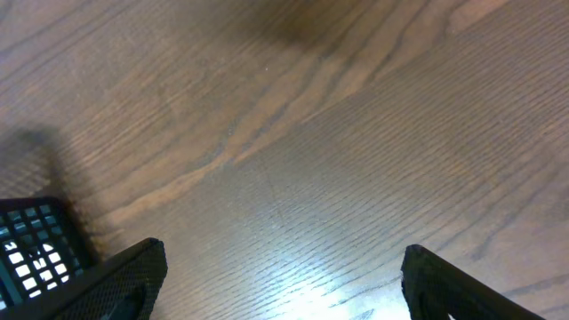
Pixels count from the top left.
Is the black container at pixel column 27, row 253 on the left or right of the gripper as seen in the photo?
left
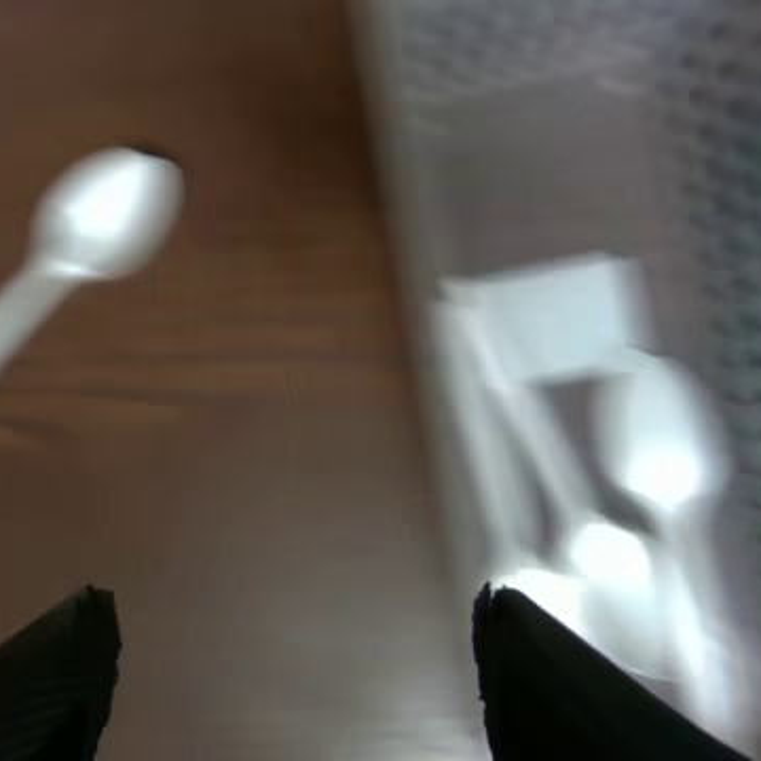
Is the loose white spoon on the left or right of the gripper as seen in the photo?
left
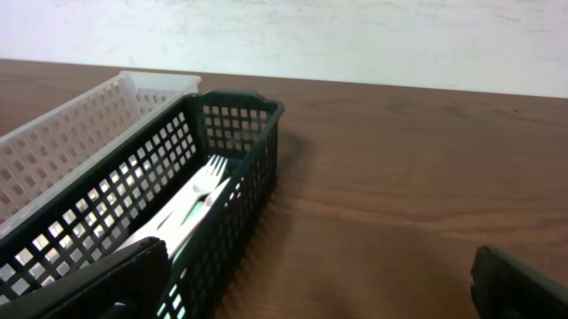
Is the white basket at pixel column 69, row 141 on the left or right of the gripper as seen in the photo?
left
